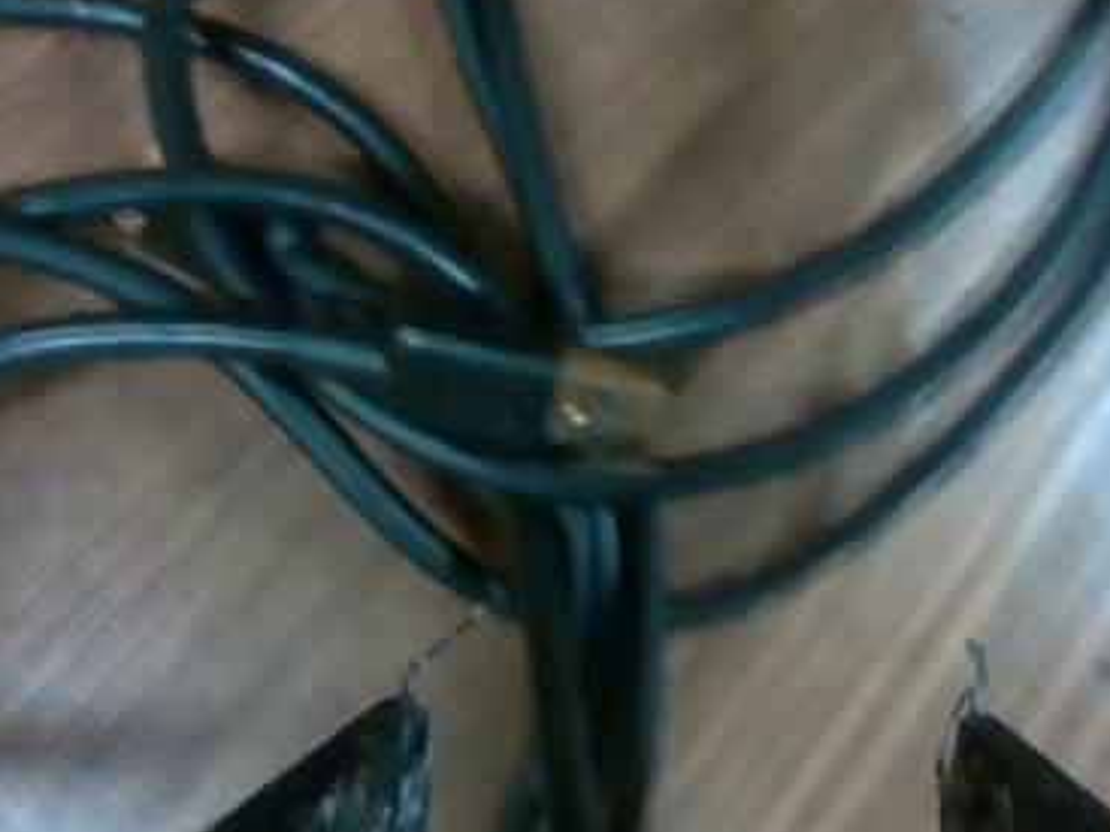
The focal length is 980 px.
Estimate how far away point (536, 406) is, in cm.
11.3
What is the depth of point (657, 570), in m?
0.131
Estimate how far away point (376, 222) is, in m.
0.127
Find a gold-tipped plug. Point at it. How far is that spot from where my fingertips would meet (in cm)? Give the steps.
Where the fingertips would meet: pixel (690, 758), depth: about 9.5 cm
Gold-tipped plug: pixel (612, 409), depth: about 11.4 cm
Ahead = object depth - fingertip depth = 11.4 - 9.5 = 1.9 cm
Right of the fingertips: about -0.9 cm
Down from the fingertips: about -3.4 cm
Straight-line distance = sqrt(ahead^2 + right^2 + down^2) = sqrt(1.9^2 + (-0.9)^2 + (-3.4)^2) = 4.0 cm
